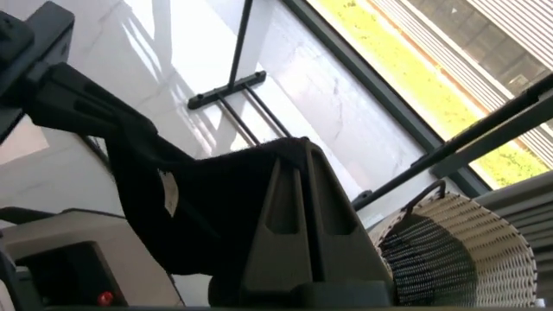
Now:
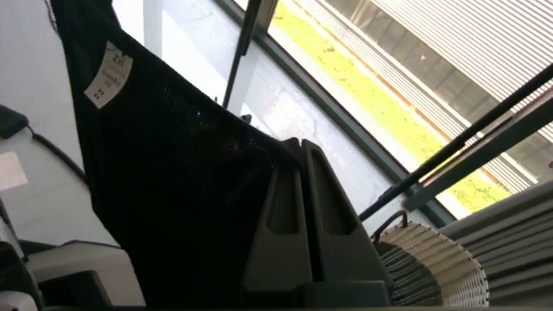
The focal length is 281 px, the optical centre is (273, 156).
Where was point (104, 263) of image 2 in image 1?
[105, 233]
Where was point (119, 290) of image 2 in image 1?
[122, 259]
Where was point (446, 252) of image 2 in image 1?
[486, 226]
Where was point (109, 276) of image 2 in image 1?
[111, 247]
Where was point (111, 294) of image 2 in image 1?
[112, 264]
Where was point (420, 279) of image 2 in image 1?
[451, 253]
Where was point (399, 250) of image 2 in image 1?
[430, 223]
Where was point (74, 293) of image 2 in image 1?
[75, 264]
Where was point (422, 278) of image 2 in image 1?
[454, 252]
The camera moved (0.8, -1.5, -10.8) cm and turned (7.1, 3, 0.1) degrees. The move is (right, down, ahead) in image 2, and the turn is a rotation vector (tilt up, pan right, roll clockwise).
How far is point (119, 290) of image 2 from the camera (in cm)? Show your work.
Match in image 1: (122, 259)
Lens distortion: small
Corrected for the turn = (122, 259) rotated by (-7.1, -3, -0.1) degrees = (93, 305)
Disparity in x = 93 - 119 = -26 px
Pixels from centre = 93 - 273 = -180 px
Depth = (focal length × move right - pixels from centre × move ahead) / disparity = (281 × 0.8 - (-180) × (-10.8)) / (-26) = (224.8 - 1944) / (-26) = -1719.2 / (-26) = 66.1 cm
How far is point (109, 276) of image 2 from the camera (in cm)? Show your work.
Match in image 1: (111, 247)
Lens distortion: small
Corrected for the turn = (111, 247) rotated by (-7.1, -3, -0.1) degrees = (82, 292)
Disparity in x = 82 - 109 = -27 px
Pixels from centre = 82 - 273 = -191 px
Depth = (focal length × move right - pixels from centre × move ahead) / disparity = (281 × 0.8 - (-191) × (-10.8)) / (-27) = (224.8 - 2062.8) / (-27) = -1838 / (-27) = 68.1 cm
